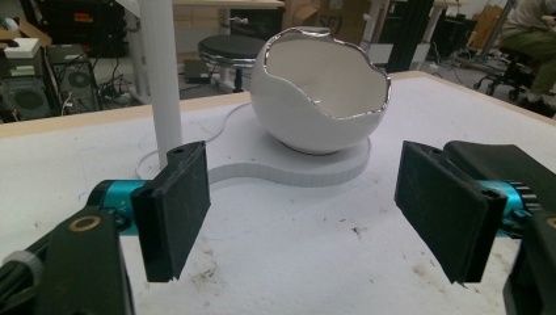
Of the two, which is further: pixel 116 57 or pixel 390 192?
pixel 116 57

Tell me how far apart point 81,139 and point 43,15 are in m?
2.477

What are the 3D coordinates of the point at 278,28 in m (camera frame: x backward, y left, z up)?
(-2.819, -0.004, 1.282)

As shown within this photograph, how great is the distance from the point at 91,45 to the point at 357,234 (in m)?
2.713

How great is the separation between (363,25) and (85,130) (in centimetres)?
271.8

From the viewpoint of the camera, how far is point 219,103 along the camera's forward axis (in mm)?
411

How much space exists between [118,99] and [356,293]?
1852mm

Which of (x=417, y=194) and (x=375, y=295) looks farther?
(x=375, y=295)

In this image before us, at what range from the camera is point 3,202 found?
0.209 m

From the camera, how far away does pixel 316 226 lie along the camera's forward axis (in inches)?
8.89

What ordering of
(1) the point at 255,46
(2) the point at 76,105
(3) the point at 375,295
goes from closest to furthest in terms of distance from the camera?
(3) the point at 375,295 < (1) the point at 255,46 < (2) the point at 76,105

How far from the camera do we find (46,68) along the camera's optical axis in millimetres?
1184

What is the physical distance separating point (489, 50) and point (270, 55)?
169.17 inches

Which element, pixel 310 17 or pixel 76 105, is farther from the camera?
pixel 310 17

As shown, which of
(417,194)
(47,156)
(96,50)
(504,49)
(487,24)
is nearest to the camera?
(417,194)

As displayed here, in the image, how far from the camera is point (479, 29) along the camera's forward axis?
12.838 feet

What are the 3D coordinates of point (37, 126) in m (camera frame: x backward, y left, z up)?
(-0.298, 0.254, 0.032)

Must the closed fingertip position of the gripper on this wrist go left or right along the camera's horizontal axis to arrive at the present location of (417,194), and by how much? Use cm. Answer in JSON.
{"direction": "right", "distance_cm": 3.6}

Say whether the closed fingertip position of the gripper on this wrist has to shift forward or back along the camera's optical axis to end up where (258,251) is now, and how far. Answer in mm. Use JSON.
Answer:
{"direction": "forward", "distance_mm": 87}

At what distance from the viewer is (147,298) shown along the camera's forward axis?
0.164 m

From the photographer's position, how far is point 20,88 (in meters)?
1.064

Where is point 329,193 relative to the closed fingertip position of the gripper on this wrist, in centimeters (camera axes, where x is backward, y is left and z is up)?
(-14.7, -3.8, -2.6)

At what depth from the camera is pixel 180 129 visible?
8.54 inches

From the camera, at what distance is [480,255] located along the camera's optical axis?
0.229 feet

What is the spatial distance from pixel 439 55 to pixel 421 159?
4118mm

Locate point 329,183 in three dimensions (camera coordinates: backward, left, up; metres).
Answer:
(-0.269, -0.049, -0.024)

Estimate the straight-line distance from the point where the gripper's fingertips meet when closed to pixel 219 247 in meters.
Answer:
0.114
